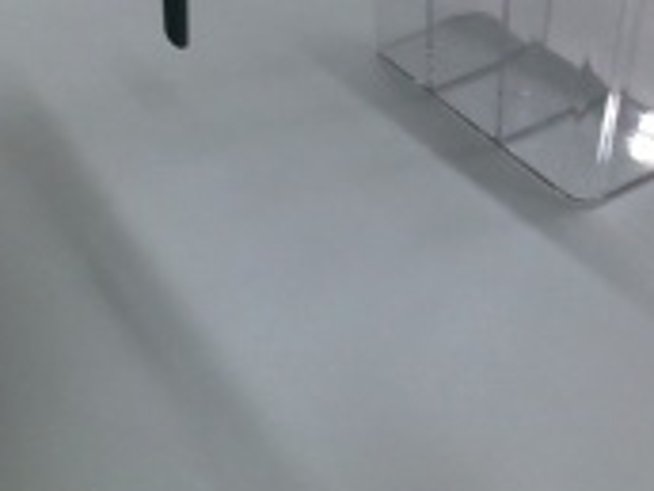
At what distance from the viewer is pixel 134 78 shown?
35.2cm

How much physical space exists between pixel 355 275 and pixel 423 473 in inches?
2.75

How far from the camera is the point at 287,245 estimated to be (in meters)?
0.267

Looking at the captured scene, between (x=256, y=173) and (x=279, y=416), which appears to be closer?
(x=279, y=416)

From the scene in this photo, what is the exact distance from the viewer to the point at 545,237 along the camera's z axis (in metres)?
0.260

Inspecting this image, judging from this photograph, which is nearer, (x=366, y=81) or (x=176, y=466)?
(x=176, y=466)

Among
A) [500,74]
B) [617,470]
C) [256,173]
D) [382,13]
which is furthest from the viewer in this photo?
[382,13]

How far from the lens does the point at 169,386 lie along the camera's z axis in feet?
0.752

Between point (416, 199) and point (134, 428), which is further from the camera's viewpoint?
point (416, 199)

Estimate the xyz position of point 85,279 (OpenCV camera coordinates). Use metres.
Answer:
(-0.078, 0.011, 0.263)

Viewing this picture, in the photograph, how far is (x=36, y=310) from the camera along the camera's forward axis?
25.4 centimetres

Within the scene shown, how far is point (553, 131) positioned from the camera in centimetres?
26.3

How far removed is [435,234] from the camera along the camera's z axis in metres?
0.266

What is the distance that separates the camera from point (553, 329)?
0.767ft

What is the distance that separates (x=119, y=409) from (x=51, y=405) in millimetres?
20

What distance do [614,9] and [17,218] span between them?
0.205 m

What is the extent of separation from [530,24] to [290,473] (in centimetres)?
14.7

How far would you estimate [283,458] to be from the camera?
0.689 feet

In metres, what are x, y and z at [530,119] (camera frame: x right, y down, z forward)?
(0.066, -0.041, 0.271)

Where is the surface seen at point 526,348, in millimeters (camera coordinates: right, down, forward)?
(54, 28, 229)

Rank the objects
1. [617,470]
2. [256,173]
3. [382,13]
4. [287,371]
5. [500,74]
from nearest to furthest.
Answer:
[617,470], [287,371], [500,74], [256,173], [382,13]

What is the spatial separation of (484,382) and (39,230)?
159 mm

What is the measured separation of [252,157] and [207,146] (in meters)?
0.020
